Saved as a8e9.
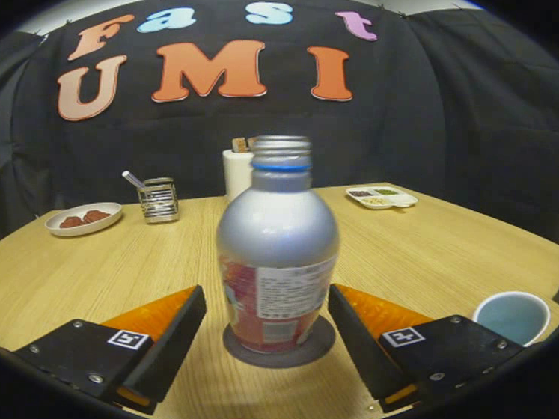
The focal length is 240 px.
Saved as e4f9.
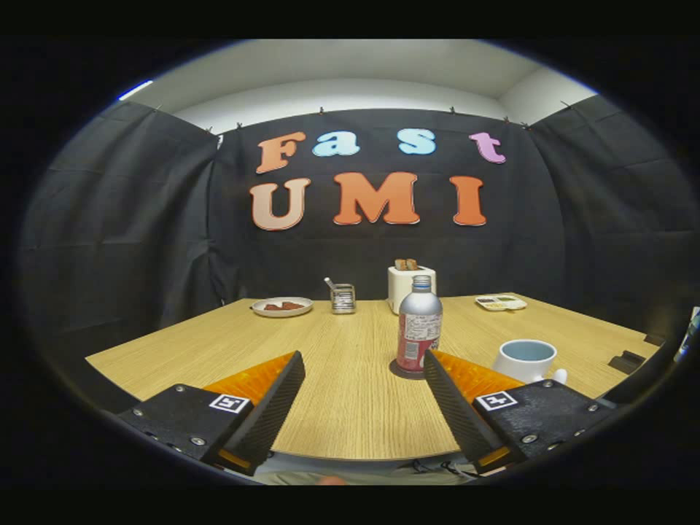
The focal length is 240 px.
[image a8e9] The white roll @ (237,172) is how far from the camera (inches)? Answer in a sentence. Measured from the camera, the white roll @ (237,172) is 18.3 inches away.
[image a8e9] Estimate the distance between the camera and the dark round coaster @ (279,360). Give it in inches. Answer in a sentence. From the lens, the dark round coaster @ (279,360) is about 5.8 inches away.
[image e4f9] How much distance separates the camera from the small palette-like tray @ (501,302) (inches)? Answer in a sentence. The estimated depth of the small palette-like tray @ (501,302) from the camera is 26.6 inches.
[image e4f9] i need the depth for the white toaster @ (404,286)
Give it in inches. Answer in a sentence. In camera coordinates, the white toaster @ (404,286) has a depth of 25.9 inches.
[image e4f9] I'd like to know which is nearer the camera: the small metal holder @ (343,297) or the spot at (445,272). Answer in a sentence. The small metal holder @ (343,297) and the spot at (445,272) differ in depth, and the closer of them is the small metal holder @ (343,297).
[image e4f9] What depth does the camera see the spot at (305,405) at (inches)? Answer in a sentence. Relative to the camera, the spot at (305,405) sits at a depth of 10.1 inches.
